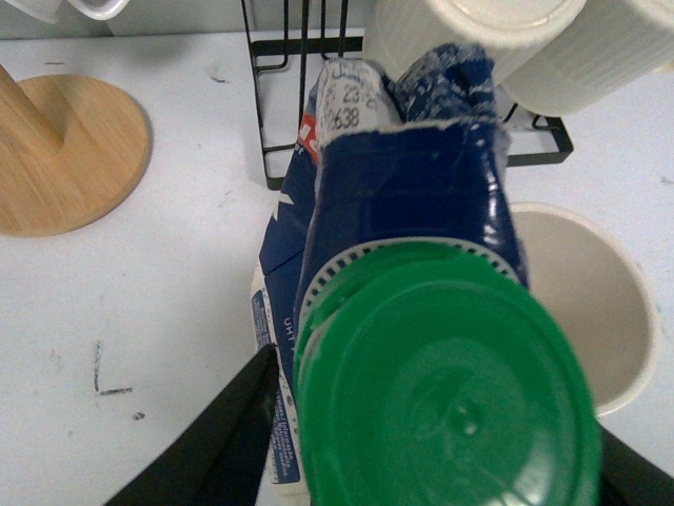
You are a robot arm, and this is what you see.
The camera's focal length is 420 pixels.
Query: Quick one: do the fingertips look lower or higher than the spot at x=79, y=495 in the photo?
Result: higher
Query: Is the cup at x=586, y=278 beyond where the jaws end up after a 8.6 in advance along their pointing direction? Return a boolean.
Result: false
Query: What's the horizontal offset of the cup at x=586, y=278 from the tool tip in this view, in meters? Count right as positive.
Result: 0.114
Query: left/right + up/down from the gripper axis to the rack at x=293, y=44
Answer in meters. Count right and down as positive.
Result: -0.043, -0.051
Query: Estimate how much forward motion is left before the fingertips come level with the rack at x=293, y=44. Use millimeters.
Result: 296
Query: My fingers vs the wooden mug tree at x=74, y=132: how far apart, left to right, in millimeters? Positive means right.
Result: -183
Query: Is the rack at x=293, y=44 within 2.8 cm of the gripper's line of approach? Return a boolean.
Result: false
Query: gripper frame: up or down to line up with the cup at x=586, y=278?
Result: down
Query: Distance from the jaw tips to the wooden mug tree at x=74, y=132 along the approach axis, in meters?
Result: 0.204
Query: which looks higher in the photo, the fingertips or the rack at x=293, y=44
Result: the rack at x=293, y=44
